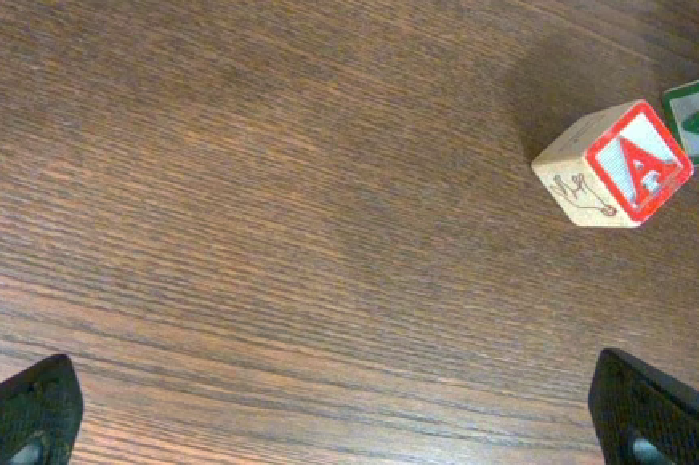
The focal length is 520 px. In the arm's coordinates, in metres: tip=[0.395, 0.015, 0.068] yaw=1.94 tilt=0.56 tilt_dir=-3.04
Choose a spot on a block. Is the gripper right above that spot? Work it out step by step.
Block: at (614, 165)
Where the gripper would land: (298, 317)
Error right in the picture ≈ 0.095 m
Error up in the picture ≈ 0.048 m
Picture right, in the arm's axes = (cos(yaw), sin(yaw)) = (cos(1.94), sin(1.94)) = (-0.361, 0.933)
Picture up, in the arm's axes = (-sin(yaw), cos(yaw)) = (-0.933, -0.361)
Move = error right × picture right + error up × picture up = 0.095 × (-0.361, 0.933) + 0.048 × (-0.933, -0.361) = (-0.079, 0.071) m
New position = tip + move = (0.395, 0.015) + (-0.079, 0.071) = (0.316, 0.086) m
Distance to move = √((-0.079)² + 0.071²) = 0.106 m
Lined up (within 0.02 m)? 0.106 ≥ 0.02, so no
